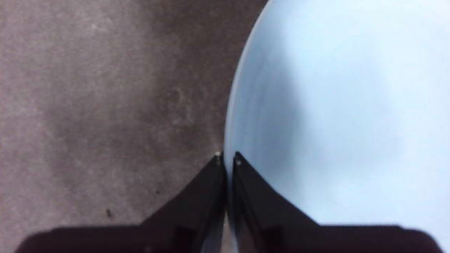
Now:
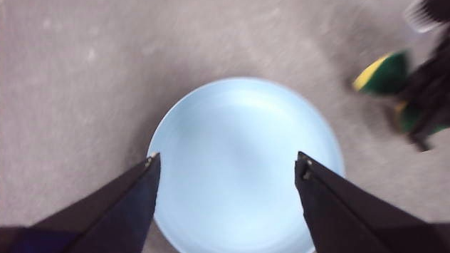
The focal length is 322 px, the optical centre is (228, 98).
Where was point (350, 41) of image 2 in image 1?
out of view
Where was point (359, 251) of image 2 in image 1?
on the gripper
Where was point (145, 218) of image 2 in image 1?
on the gripper
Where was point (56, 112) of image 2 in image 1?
[47, 8]
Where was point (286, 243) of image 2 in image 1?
out of view
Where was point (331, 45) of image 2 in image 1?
out of view
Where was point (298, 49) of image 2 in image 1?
out of view
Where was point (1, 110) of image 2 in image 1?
out of view
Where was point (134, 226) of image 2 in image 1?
on the gripper
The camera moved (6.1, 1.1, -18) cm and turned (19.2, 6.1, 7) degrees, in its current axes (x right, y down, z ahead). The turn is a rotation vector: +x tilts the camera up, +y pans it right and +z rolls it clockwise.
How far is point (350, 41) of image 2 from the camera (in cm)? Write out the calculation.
In image 1: out of view, so can't triangulate
Depth by eye ≈ 45.1 cm
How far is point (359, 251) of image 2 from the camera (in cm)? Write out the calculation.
In image 1: it moves with the camera, so can't triangulate
Depth by eye ≈ 8.3 cm
